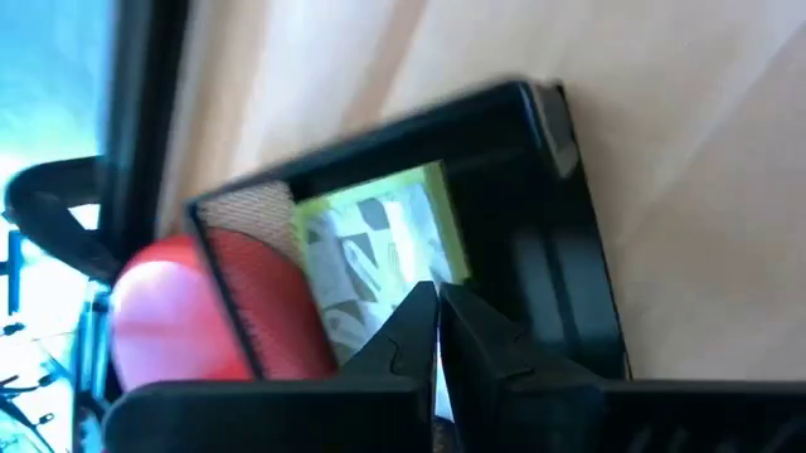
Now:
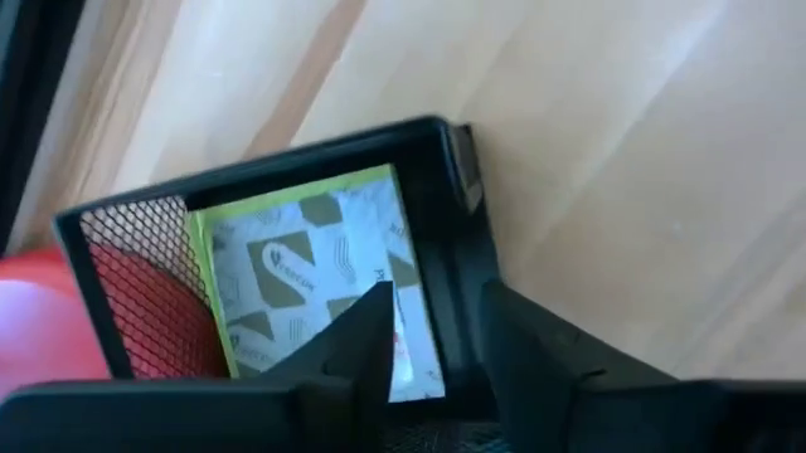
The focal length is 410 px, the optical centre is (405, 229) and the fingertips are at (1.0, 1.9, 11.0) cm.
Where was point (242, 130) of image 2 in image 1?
[329, 112]
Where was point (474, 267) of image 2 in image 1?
[572, 237]
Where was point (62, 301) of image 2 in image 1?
[201, 280]
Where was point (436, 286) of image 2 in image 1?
[531, 258]
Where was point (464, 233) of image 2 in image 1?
[558, 202]
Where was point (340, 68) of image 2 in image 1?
[421, 43]
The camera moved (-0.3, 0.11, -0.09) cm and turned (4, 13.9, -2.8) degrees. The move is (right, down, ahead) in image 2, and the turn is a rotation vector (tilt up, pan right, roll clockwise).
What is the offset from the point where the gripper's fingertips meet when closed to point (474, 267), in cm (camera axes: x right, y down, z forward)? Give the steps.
Same point in image 1: (572, 237)
Lens distortion: small, but there's too little parallax to triangulate reliably
Estimated depth ≈ 13.3 cm
Right of the camera = (x - centre x) * depth / focal length = (474 - 405) * 13.3 / 410 = 2.2 cm
Down from the camera = (y - centre y) * depth / focal length = (267 - 229) * 13.3 / 410 = 1.2 cm
Offset = (right, down, depth) - fingertips = (2.2, 1.2, 13.3) - (1.0, 1.9, 11.0) = (1.2, -0.7, 2.3) cm
Between the fingers? no
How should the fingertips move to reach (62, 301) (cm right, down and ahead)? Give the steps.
Same point in image 1: (201, 280)
Lens distortion: small, but there's too little parallax to triangulate reliably
Estimated depth ≈ 14.8 cm
Right of the camera ≈ -12.6 cm
Down from the camera ≈ 2.6 cm
Offset = (right, down, depth) - fingertips = (-12.6, 2.6, 14.8) - (1.0, 1.9, 11.0) = (-13.6, 0.7, 3.8) cm
Between the fingers? no
